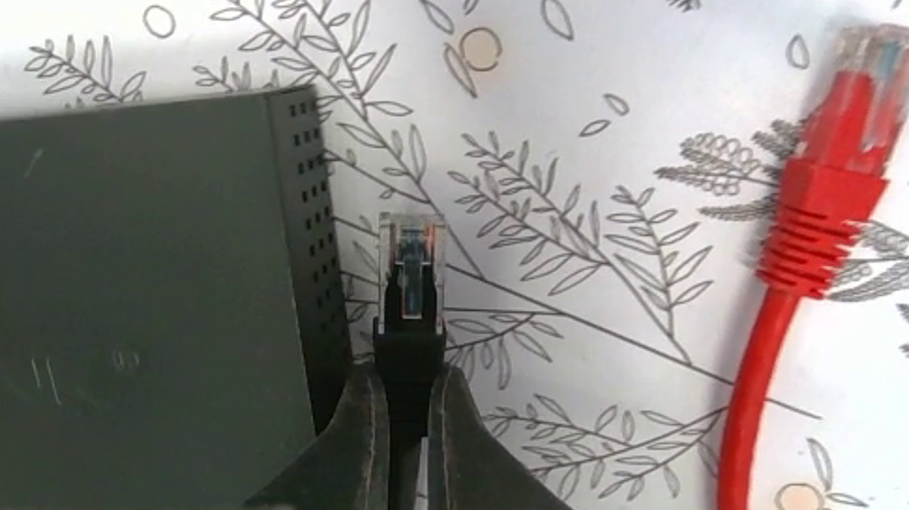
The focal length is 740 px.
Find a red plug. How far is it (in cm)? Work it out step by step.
Pixel: (834, 182)
Edge pixels: (721, 447), (897, 29)
Size in the image = √((897 − 721)² + (447 − 29)²) = 454 px
Real size ≈ 7.8 cm
Depth = focal length × real size ÷ size in the image = 740 × 7.8 ÷ 454 = 12.7 cm
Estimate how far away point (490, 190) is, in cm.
13.8
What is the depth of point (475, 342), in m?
0.148
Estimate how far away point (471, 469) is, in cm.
9.1
